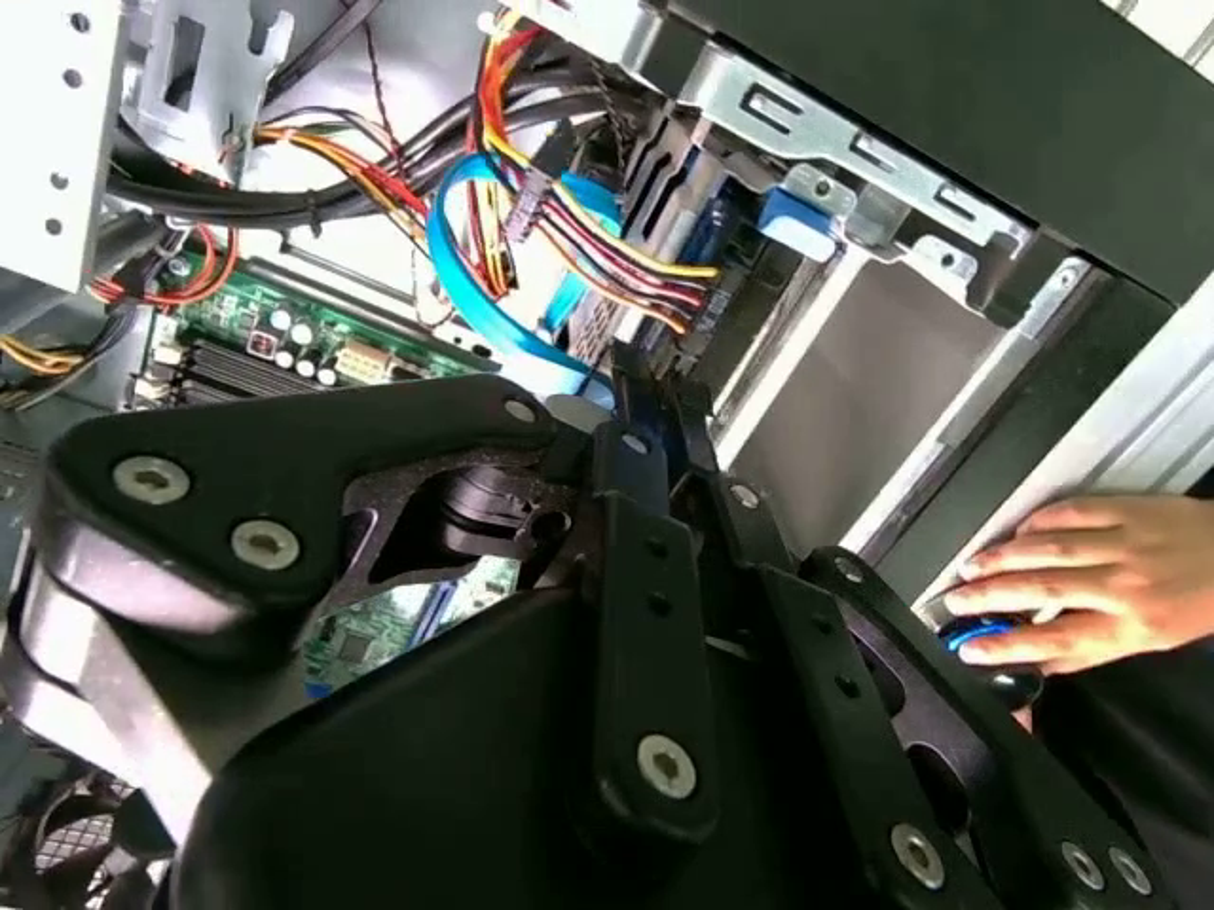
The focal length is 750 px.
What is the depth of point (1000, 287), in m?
0.167
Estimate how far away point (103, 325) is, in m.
0.321
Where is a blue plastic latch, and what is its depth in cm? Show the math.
Pixel: (790, 218)
Edges: (765, 209), (835, 244)
Span in pixels = sqrt((835 - 765)**2 + (244 - 209)**2) = 78 px
Real span ~ 1.7 cm
Depth = focal length * real span / span in pixels = 750 * 1.7 / 78 = 16.3 cm
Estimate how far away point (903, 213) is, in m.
0.170
